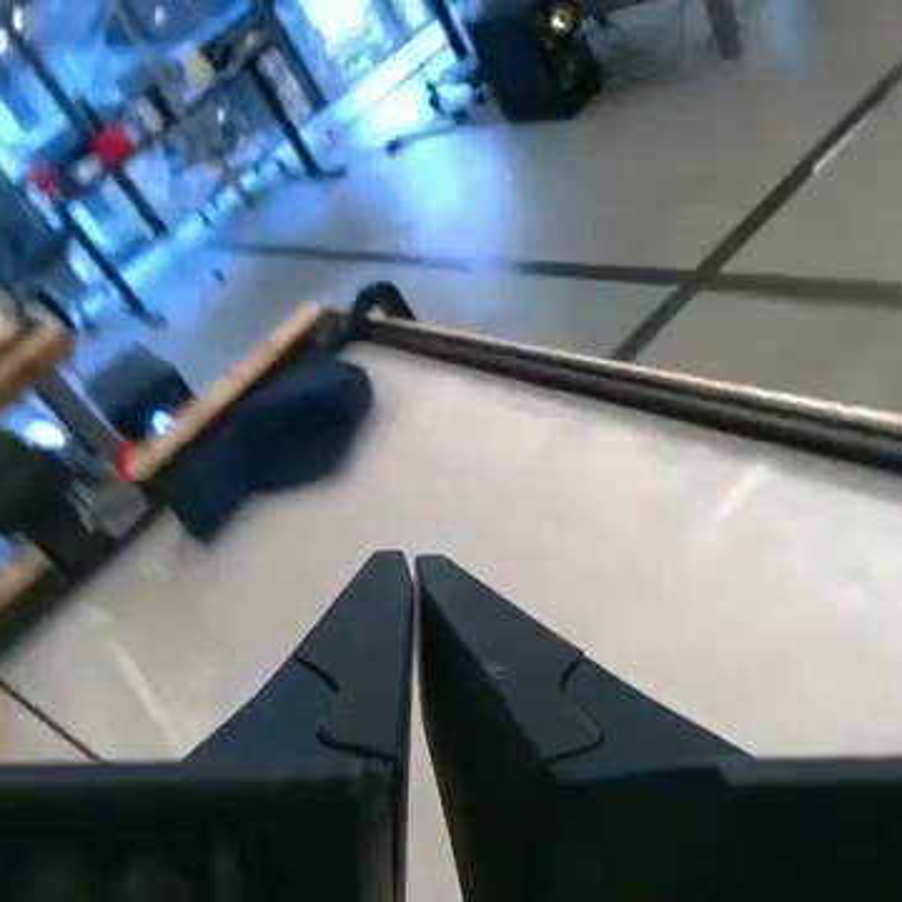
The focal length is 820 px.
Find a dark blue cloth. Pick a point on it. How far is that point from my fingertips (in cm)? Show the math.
Where the fingertips would meet: pixel (431, 586), depth ≈ 10.9 cm
Dark blue cloth: pixel (281, 439), depth ≈ 76.9 cm
Ahead = object depth - fingertip depth = 76.9 - 10.9 = 66.0 cm
Right of the fingertips ≈ -7.7 cm
Down from the fingertips ≈ -2.6 cm
Straight-line distance = √(ahead² + right² + down²) = √(66.0² + (-7.7)² + (-2.6)²) = 66.5 cm
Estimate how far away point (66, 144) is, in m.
4.191
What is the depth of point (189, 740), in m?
0.567
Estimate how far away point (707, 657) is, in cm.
40.8
